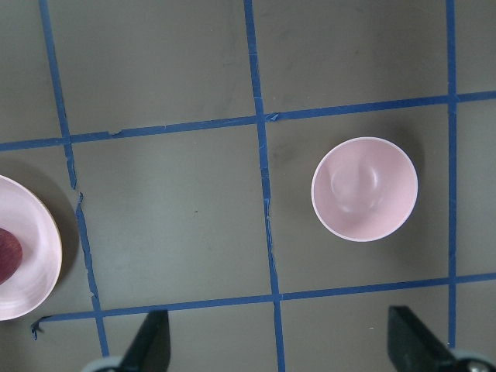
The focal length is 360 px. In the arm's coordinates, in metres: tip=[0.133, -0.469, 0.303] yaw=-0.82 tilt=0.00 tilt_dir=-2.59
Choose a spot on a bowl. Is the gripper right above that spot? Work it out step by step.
Bowl: pixel (364, 182)
Spot straight below the gripper: (261, 207)
Offset right in the picture ≈ 0.129 m
Offset up in the picture ≈ 0.029 m
Picture right, in the arm's axes = (cos(yaw), sin(yaw)) = (cos(-0.82), sin(-0.82)) = (0.682, -0.731)
Picture up, in the arm's axes = (-sin(yaw), cos(yaw)) = (0.731, 0.682)
Move = offset right × picture right + offset up × picture up = 0.129 × (0.682, -0.731) + 0.029 × (0.731, 0.682) = (0.109, -0.075) m
New position = tip + move = (0.133, -0.469) + (0.109, -0.075) = (0.242, -0.544) m
Distance to move = √(0.109² + (-0.075)²) = 0.132 m
Lined up (within 0.02 m)? 0.132 ≥ 0.02, so no
